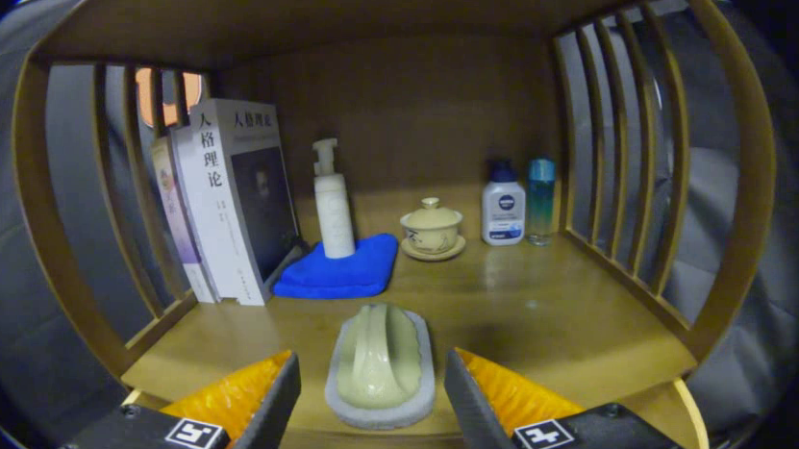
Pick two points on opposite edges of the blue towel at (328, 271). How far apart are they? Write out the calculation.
Real size ≈ 14.2 cm
Edges: (279, 278), (393, 262)
Size in pixels = √((393 − 279)² + (278 − 262)²) = 115 px
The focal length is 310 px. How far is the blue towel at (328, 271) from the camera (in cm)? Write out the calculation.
Distance = focal length × real size / size in pixels = 310 × 14.2 / 115 = 38.3 cm
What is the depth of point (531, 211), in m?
0.404
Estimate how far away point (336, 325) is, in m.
0.292
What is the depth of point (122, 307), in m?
0.300
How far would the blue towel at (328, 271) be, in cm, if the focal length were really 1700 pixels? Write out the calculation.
Distance = focal length × real size / size in pixels = 1700 × 14.2 / 115 = 209.9 cm
